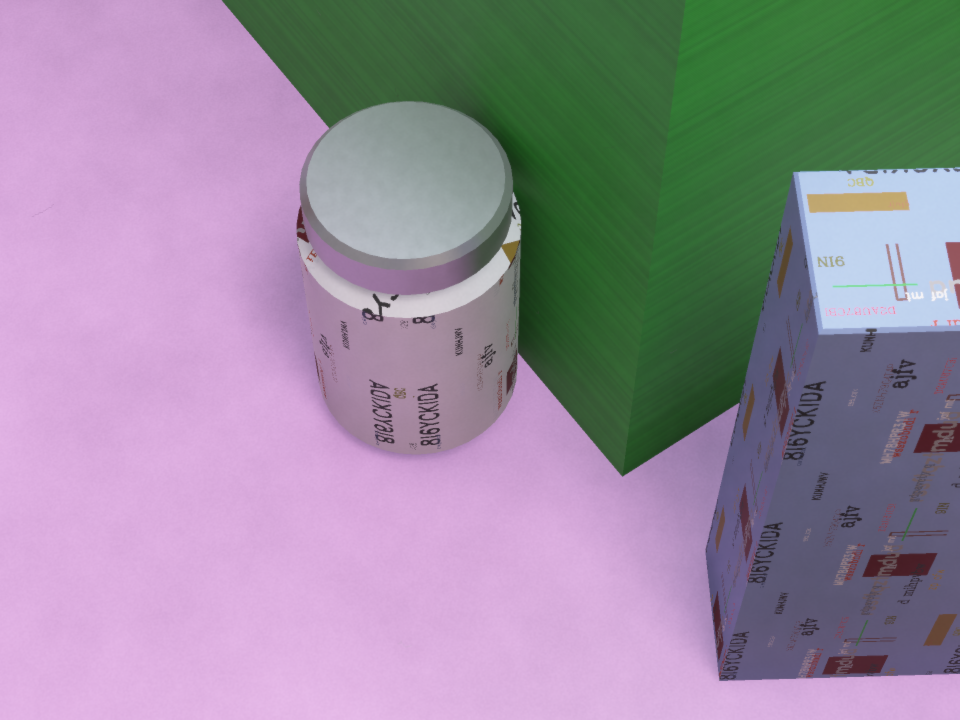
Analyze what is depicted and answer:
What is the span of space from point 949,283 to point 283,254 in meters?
0.270

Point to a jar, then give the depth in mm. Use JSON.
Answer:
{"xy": [411, 275], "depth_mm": 450}

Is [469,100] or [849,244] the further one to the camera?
[469,100]

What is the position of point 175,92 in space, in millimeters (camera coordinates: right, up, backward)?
(-103, 91, -605)

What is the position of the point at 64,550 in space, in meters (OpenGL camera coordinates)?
(-0.120, -0.055, -0.513)

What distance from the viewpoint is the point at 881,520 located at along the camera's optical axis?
410 mm

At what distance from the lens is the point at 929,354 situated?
0.350 metres

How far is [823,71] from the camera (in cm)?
41.4

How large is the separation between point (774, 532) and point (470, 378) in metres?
0.114

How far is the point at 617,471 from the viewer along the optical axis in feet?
1.726

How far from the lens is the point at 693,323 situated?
47.5cm

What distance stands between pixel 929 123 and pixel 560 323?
0.376 feet

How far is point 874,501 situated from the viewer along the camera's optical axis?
1.319 feet

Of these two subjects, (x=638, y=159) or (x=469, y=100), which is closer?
(x=638, y=159)

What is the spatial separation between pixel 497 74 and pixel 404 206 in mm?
41

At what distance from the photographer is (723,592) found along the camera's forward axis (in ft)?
1.566

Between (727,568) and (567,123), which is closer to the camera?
(567,123)

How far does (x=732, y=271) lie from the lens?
466 millimetres
